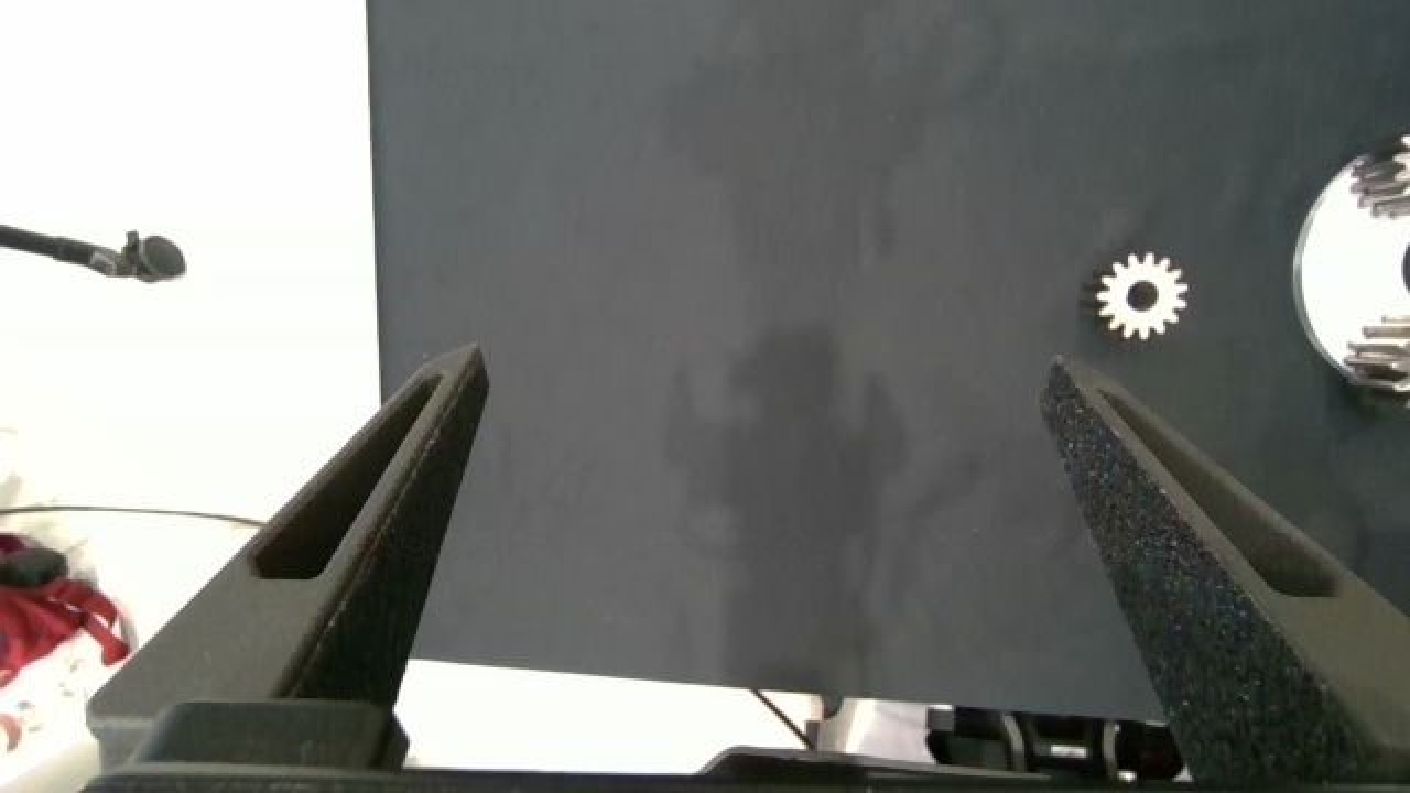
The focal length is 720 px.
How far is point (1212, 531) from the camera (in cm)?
8.4
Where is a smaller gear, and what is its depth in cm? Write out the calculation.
Location: (1137, 300)
Endpoints: (1110, 328), (1171, 267)
Apparent span = sqrt((1171 - 1110)^2 + (328 - 267)^2) = 86 px
True span ≈ 4.1 cm
Depth = focal length * true span / apparent span = 720 * 4.1 / 86 = 34.3 cm
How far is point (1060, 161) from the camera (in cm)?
37.6
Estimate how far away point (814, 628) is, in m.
0.421
